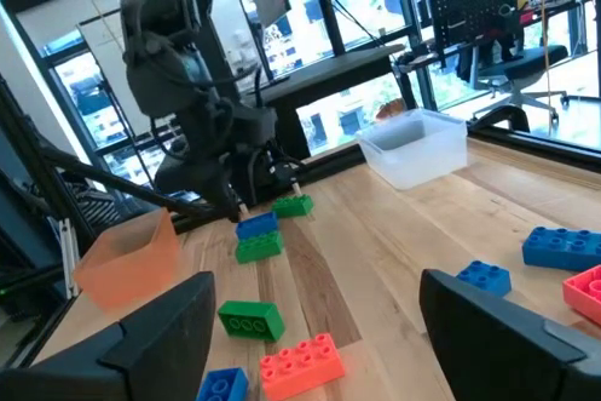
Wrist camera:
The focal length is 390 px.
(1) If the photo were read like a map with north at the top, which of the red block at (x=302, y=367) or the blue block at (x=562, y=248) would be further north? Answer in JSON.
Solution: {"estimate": "the blue block"}
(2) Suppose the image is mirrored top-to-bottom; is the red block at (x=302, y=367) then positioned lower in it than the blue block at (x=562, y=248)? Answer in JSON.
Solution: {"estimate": "no"}
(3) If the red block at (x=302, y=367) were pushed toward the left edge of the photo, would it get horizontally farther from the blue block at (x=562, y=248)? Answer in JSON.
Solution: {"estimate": "yes"}
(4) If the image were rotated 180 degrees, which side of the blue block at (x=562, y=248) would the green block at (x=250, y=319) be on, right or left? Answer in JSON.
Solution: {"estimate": "right"}
